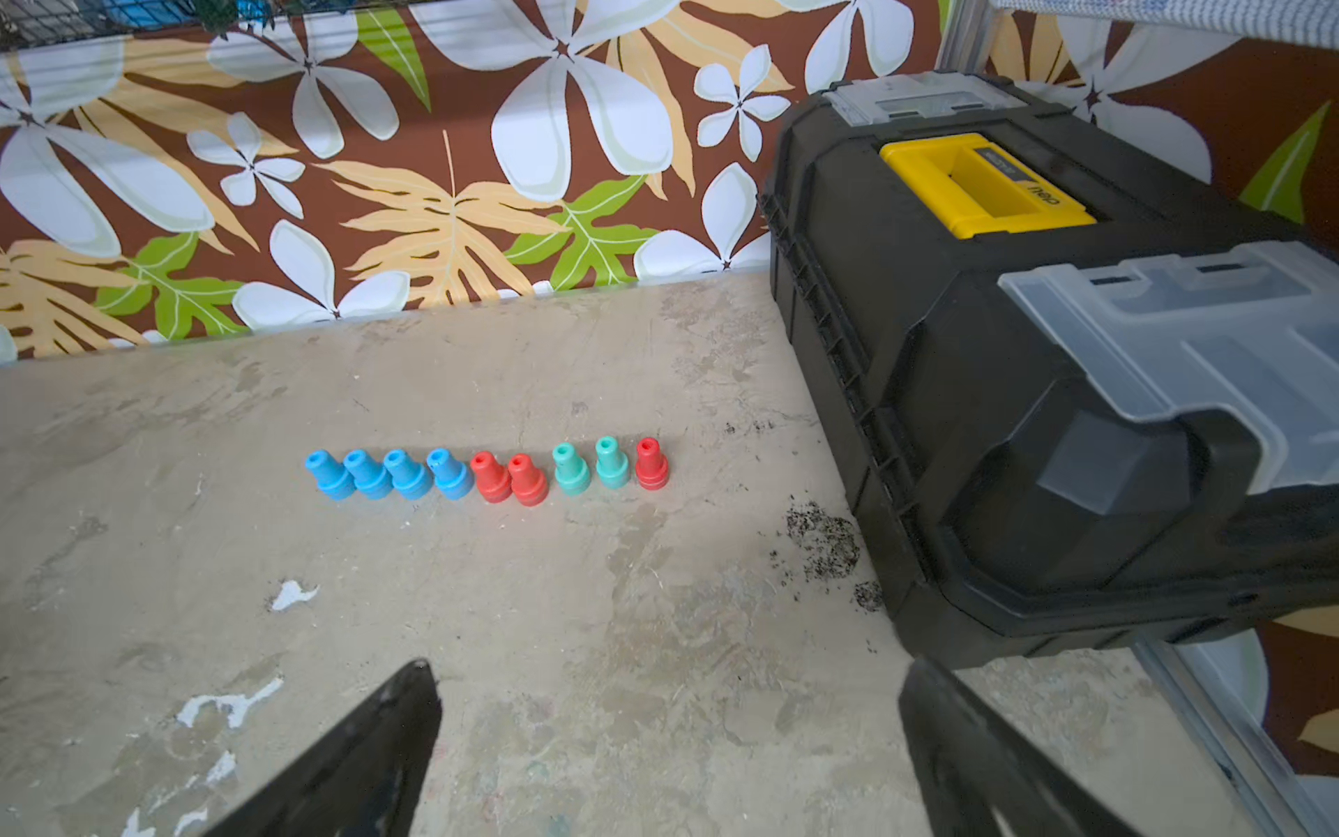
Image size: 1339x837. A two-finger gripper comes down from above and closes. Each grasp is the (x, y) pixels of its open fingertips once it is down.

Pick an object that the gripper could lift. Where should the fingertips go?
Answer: [[640, 511], [661, 440]]

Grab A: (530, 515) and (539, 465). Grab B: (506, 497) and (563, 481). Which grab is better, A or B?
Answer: A

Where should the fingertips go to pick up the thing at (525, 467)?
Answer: [[521, 520], [539, 462]]

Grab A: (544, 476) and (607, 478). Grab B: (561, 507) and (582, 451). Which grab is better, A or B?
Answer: B

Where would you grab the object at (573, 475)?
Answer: [[562, 513], [587, 447]]

